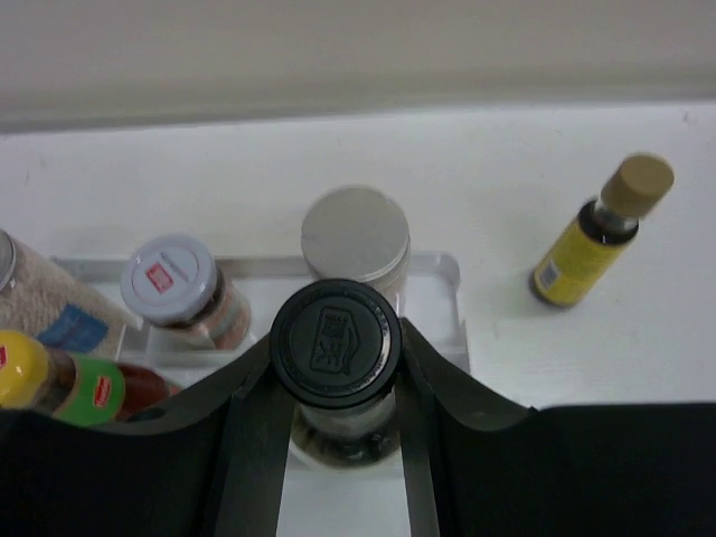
gripper tip distance to the yellow-capped sauce bottle at [605, 226]:
200mm
TCP approach distance the grey-lidded jar at [172, 284]:
97mm
the grey-lidded jar at [172, 284] L/R of the gripper:
left
